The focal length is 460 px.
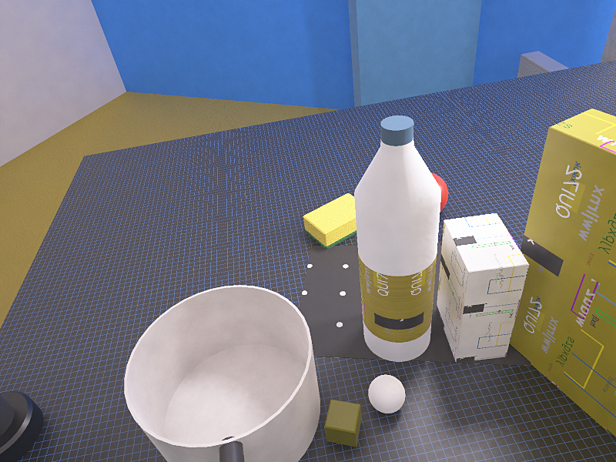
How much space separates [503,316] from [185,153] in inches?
32.47

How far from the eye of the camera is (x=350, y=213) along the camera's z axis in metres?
0.771

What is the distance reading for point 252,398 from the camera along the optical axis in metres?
0.563

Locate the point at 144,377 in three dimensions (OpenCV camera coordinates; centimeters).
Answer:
(-18.6, 16.7, 51.7)

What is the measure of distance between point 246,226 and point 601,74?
0.990m

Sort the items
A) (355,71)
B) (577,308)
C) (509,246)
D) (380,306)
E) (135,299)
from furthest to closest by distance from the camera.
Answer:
(355,71) → (135,299) → (380,306) → (509,246) → (577,308)

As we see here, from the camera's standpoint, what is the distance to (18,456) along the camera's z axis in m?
0.537

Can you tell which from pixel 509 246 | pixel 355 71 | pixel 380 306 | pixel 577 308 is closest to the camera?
pixel 577 308

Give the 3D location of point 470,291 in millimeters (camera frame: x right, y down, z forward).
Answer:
(174, 65, 488)

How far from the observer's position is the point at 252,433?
0.415 m

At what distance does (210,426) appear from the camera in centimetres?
54.1

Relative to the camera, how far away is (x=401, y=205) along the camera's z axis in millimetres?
433

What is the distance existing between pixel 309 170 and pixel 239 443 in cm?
64.3

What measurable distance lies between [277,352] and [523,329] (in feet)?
1.016

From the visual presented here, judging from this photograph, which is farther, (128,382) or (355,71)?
(355,71)

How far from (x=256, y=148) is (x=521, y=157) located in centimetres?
57.1

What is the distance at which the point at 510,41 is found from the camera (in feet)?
7.872

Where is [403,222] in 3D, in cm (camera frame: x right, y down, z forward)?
(9.1, -0.9, 43.8)

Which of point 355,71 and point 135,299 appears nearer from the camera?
point 135,299

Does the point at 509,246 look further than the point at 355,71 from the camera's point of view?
No

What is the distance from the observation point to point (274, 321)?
0.581 meters

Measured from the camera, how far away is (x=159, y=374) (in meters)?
0.550

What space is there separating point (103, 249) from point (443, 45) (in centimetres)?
218.1
